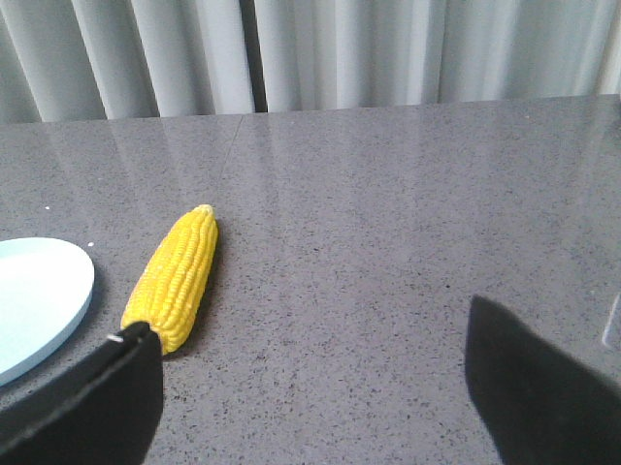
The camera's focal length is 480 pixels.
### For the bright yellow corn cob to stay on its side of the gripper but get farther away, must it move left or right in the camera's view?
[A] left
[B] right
[A]

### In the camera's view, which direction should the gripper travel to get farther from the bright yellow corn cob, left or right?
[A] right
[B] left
[A]

